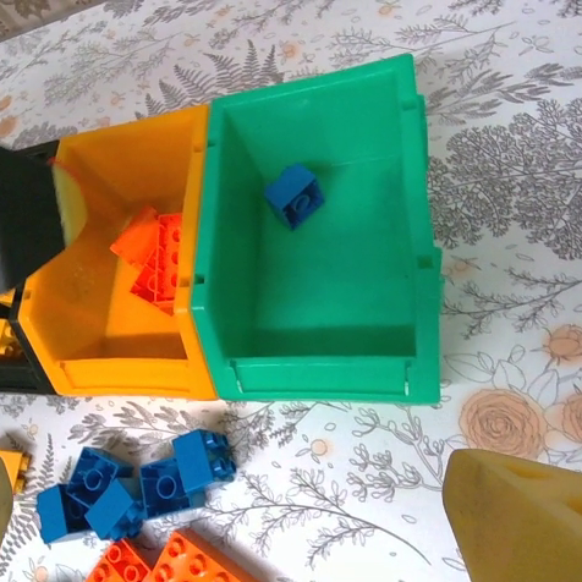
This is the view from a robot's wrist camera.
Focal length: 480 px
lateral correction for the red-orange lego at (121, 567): Left.
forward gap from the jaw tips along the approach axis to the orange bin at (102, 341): 24.2 cm.
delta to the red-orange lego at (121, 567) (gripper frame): Left by 6.0 cm, then down by 19.7 cm, then forward by 11.8 cm.
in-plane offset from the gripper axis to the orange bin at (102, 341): Left by 8.9 cm, then down by 11.4 cm.
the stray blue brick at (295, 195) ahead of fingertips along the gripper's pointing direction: 23.1 cm.
